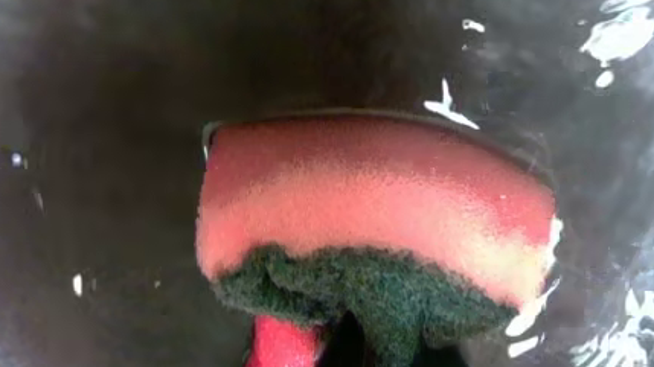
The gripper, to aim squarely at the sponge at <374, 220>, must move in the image up.
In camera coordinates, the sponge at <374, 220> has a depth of seven centimetres.
